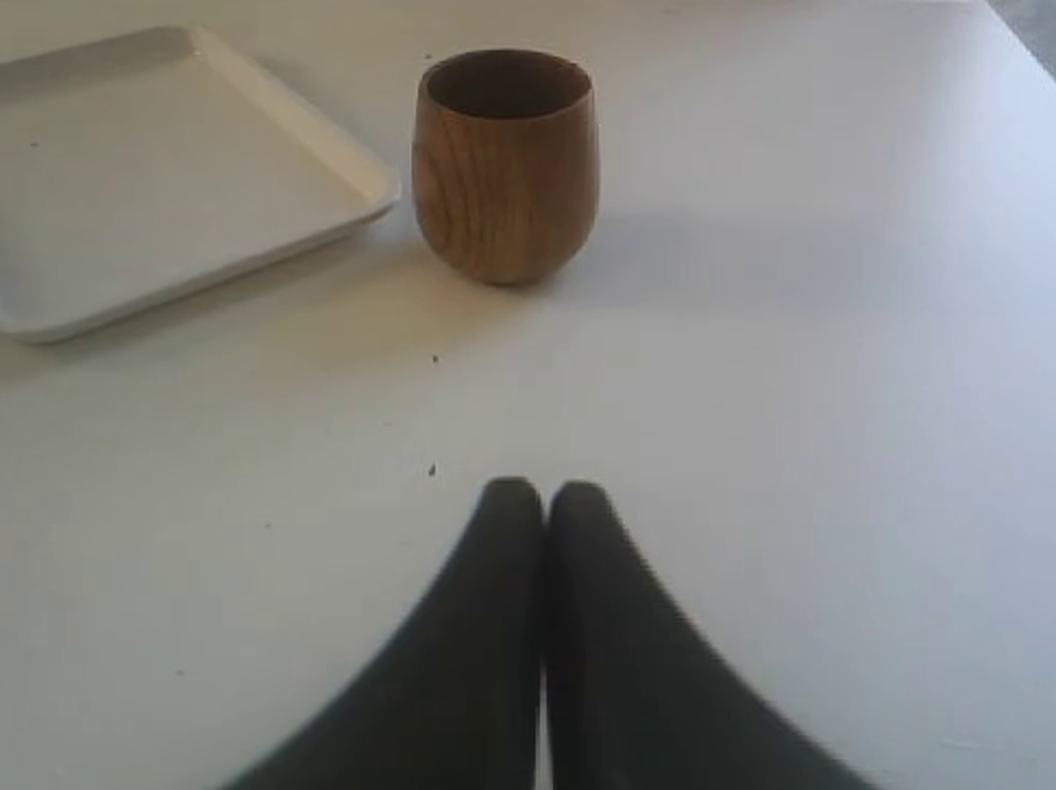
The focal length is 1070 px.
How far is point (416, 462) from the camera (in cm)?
37.7
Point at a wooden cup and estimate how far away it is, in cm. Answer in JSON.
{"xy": [506, 168], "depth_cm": 42.3}
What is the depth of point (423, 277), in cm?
47.1
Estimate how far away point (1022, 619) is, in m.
0.328
